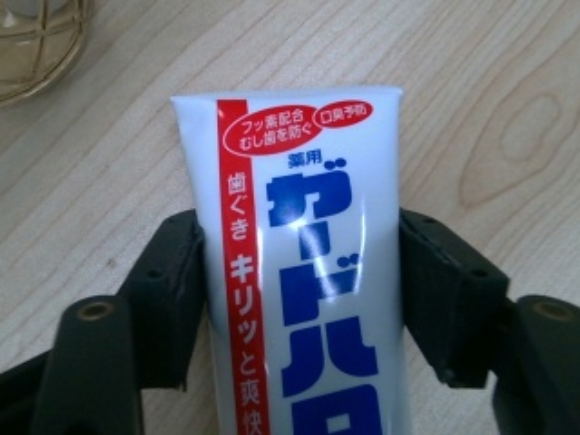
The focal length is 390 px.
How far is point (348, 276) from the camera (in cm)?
8.6
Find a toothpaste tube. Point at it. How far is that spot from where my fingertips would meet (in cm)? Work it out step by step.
Where the fingertips would meet: pixel (289, 243), depth: about 11.4 cm
Toothpaste tube: pixel (290, 151), depth: about 9.3 cm
Ahead = object depth - fingertip depth = 9.3 - 11.4 = -2.1 cm
Right of the fingertips: about -0.1 cm
Down from the fingertips: about -2.3 cm
Straight-line distance = sqrt(ahead^2 + right^2 + down^2) = sqrt((-2.1)^2 + (-0.1)^2 + (-2.3)^2) = 3.1 cm
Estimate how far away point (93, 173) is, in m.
0.11
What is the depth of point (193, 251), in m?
0.08
